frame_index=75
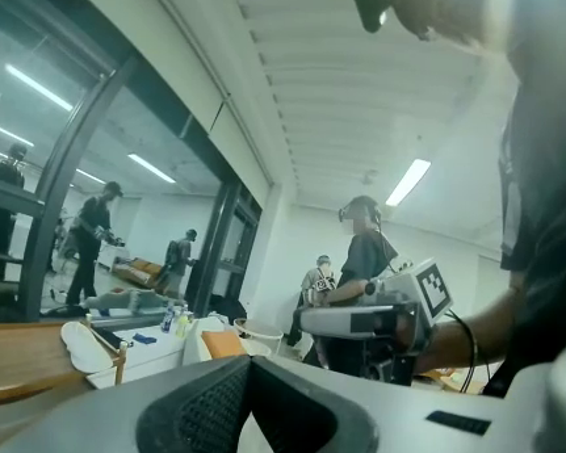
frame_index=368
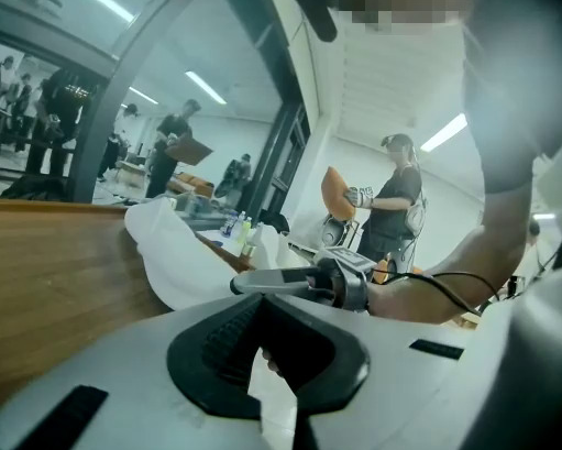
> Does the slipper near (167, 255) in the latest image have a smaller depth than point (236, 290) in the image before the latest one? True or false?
true
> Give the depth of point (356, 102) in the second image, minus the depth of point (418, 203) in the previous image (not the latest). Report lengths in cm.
-83
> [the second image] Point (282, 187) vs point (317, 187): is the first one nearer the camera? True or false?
true
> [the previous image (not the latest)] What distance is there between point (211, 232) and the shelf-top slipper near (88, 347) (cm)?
201
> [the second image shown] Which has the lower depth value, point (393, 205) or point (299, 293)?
point (299, 293)
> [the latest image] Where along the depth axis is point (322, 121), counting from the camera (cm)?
274
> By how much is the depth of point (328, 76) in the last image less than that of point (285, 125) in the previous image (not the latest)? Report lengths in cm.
84
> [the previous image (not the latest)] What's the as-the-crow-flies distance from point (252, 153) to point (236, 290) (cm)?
206
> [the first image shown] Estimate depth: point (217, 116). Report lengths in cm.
172
